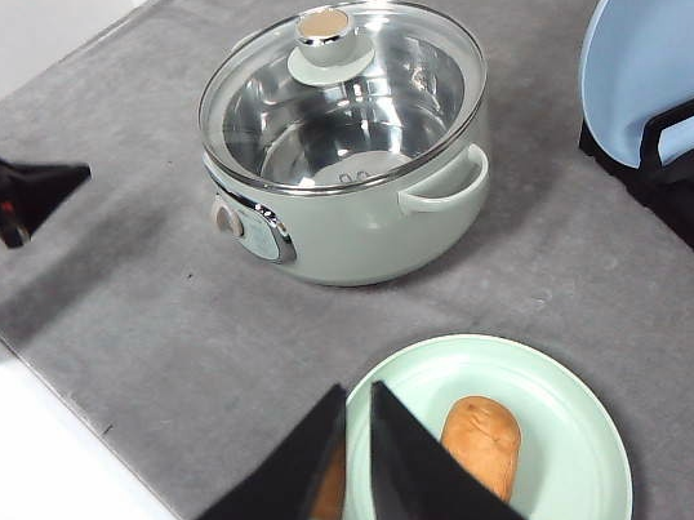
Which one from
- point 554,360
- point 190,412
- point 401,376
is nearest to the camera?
point 554,360

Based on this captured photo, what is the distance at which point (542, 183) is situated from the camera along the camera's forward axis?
55.5cm

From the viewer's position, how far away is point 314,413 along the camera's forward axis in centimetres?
11.0

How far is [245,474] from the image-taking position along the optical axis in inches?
17.35

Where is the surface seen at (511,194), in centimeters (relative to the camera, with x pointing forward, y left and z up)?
(55.4, -15.7, 6.3)

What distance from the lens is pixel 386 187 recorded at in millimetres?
414

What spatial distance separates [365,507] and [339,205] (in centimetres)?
21.2

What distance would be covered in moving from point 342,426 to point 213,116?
1.439ft

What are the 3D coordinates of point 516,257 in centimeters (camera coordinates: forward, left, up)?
(51.1, -14.9, 0.2)

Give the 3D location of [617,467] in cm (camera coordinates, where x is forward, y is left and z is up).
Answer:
(37.7, -17.5, -13.5)

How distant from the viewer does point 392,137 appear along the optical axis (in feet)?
1.887

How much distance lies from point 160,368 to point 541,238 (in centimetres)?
35.4

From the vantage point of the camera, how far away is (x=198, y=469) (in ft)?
1.477

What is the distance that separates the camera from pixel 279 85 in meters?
0.537

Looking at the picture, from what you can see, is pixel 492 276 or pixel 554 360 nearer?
pixel 554 360

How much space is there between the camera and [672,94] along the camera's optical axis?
50.7cm

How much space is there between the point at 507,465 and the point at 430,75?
336 millimetres

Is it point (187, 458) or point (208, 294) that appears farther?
point (208, 294)

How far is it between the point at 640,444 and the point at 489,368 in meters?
0.112

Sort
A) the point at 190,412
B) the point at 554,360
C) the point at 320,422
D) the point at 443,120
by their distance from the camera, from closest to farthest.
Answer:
the point at 320,422
the point at 554,360
the point at 190,412
the point at 443,120

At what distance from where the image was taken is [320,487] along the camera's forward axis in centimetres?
8.3

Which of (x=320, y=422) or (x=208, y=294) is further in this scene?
(x=208, y=294)

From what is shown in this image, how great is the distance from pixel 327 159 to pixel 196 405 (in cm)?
26.4
